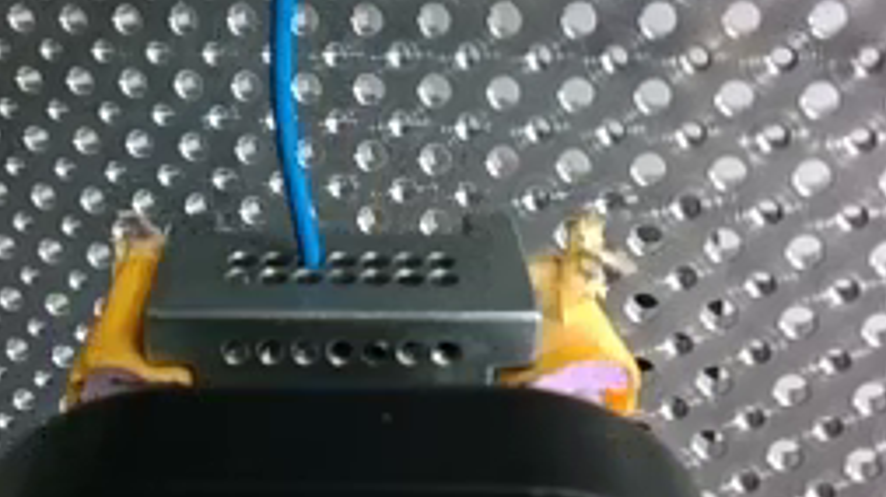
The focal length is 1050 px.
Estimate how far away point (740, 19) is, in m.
0.267
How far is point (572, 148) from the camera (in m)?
0.292
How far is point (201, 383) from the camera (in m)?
0.118
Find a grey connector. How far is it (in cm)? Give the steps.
Pixel: (299, 330)
Edges: (148, 299), (534, 299)
Apparent span = 534 - 148 = 386 px
Physical span ≈ 4.2 cm
Depth = focal length * physical span / apparent span = 1050 * 4.2 / 386 = 11.4 cm
